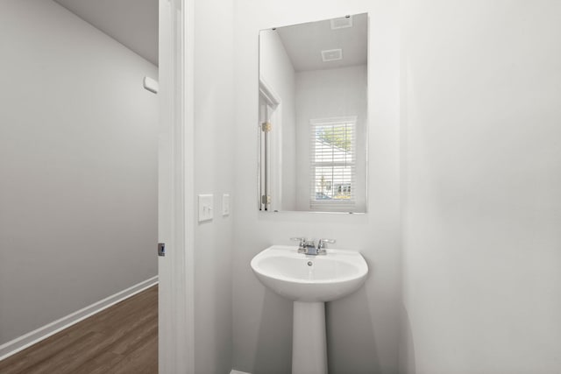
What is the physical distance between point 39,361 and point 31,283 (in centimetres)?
55

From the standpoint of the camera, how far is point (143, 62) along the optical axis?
2.89m

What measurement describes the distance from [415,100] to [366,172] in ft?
1.54

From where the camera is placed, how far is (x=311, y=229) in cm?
150

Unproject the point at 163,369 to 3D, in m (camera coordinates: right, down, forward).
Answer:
(-0.50, 0.78, 1.10)

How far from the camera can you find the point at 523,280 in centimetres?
43

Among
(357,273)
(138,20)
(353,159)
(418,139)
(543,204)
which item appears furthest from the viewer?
(138,20)

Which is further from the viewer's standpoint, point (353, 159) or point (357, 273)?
point (353, 159)

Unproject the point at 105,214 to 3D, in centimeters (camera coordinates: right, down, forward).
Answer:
(-169, 26, 248)

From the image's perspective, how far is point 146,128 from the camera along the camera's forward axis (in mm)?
2945

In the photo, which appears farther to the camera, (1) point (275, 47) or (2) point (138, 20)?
(2) point (138, 20)

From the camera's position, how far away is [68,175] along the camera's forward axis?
2.16 m

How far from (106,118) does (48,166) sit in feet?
2.26

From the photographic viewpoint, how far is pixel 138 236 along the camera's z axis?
9.41 ft

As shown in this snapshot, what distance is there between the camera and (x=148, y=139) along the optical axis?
298cm

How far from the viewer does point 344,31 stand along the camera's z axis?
4.71ft

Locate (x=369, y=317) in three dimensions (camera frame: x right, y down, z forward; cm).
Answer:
(49, 72, 141)

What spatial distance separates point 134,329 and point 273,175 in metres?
1.74

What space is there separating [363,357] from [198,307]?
0.95m

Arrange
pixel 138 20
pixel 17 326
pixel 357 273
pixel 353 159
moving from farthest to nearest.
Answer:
pixel 138 20
pixel 17 326
pixel 353 159
pixel 357 273

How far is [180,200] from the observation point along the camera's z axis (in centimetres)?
109

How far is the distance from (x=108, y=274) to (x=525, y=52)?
3.13 meters

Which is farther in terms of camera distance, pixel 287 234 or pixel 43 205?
pixel 43 205
